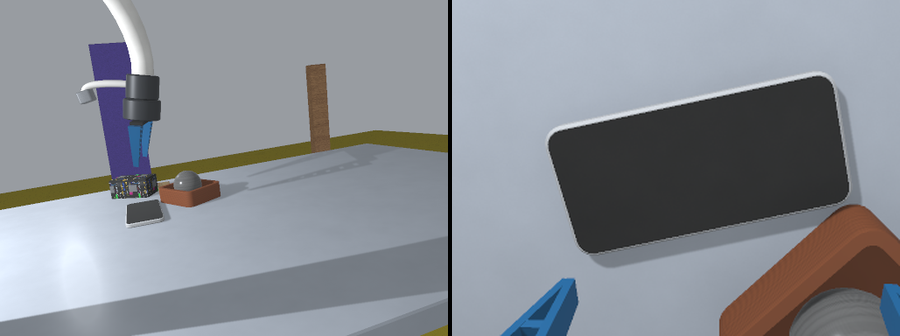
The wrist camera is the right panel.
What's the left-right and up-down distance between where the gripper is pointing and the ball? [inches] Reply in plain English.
2.0 inches right and 2.7 inches down to line up with the ball.
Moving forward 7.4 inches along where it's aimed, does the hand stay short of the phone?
No.
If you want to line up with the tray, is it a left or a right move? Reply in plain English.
I'd say right.
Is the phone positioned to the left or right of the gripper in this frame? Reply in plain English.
My answer: left.
